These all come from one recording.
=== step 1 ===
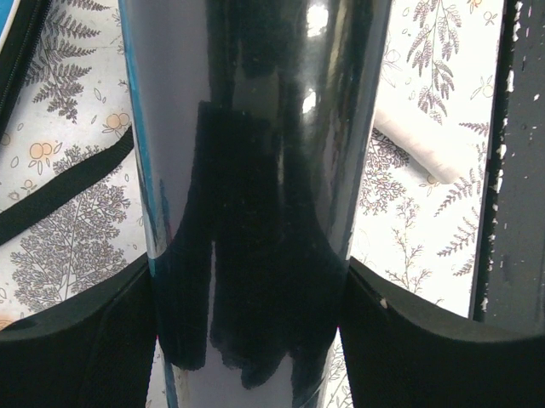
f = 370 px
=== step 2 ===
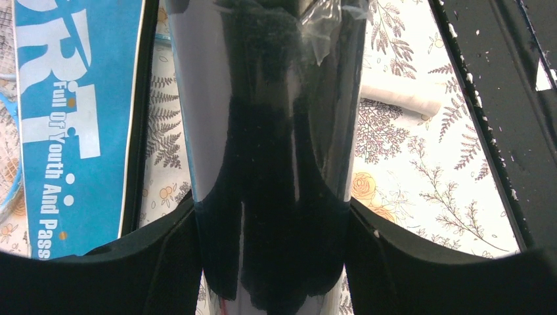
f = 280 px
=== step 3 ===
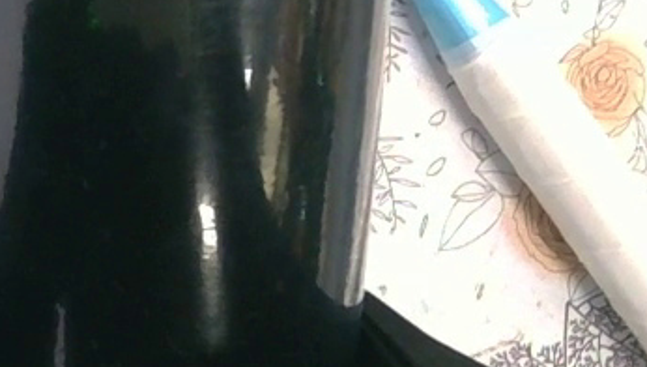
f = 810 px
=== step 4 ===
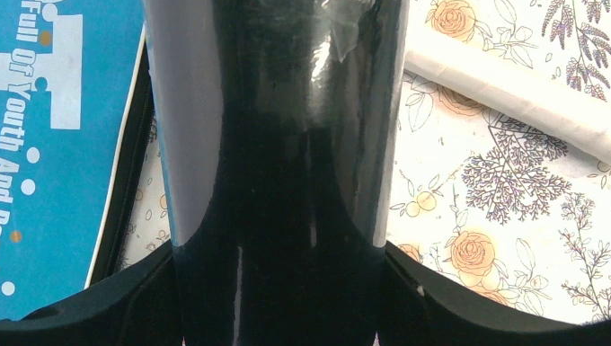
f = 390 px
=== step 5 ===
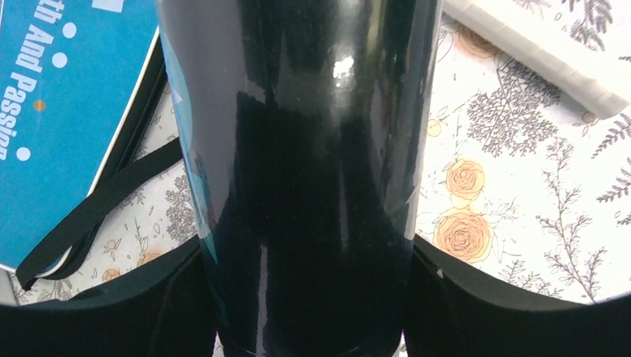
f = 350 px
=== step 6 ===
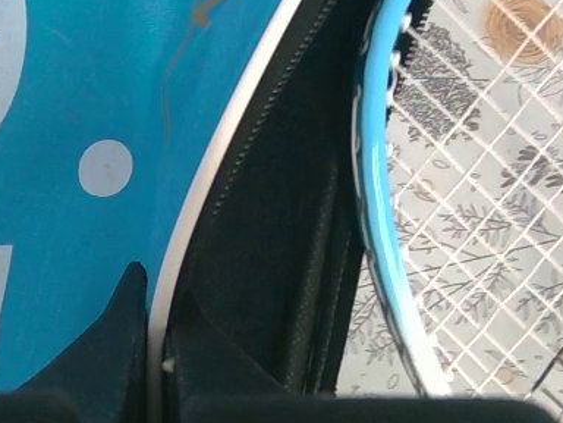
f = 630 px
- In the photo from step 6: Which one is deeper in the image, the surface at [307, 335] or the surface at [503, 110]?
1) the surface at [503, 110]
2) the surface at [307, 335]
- 1
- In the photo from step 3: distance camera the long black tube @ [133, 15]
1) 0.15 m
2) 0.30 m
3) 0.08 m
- 3
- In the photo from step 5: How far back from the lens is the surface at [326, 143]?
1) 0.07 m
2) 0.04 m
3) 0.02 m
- 1
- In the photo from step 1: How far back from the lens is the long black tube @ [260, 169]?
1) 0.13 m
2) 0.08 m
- 2
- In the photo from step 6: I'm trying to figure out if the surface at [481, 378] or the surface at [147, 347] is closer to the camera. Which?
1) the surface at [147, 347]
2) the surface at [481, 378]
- 1
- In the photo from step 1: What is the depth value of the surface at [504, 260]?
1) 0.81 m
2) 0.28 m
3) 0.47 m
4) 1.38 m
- 2
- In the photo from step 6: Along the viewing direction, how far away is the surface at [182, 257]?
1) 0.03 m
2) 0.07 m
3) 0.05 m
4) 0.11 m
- 4
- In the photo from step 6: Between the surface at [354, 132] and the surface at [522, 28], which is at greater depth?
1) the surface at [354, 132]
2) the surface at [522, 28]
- 2
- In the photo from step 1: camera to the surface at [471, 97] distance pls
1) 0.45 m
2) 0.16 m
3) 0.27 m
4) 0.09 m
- 3
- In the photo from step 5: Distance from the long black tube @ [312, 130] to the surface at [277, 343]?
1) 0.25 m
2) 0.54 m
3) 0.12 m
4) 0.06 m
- 4
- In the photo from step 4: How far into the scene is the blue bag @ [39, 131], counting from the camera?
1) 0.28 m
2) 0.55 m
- 1
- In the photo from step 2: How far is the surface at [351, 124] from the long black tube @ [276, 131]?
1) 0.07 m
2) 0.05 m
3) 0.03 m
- 3
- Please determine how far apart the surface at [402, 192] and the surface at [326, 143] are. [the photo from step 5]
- 0.03 m.
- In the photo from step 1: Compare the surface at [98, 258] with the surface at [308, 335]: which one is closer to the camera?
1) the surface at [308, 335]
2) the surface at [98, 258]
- 1
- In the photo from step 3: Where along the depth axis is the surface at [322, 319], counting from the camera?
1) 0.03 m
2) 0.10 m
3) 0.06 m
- 2
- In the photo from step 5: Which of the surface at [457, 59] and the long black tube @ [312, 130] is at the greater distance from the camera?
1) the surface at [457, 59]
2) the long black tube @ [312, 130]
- 1
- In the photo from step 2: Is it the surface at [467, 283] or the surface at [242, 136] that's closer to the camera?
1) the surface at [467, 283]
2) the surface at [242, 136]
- 1
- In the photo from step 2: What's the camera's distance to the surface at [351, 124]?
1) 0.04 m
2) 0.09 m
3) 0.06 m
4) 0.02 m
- 2
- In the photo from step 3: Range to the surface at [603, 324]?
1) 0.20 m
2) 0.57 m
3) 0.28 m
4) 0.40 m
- 3
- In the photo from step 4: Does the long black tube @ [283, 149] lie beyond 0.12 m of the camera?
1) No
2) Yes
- 1
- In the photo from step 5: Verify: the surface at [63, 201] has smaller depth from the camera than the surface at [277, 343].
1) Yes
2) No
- 2
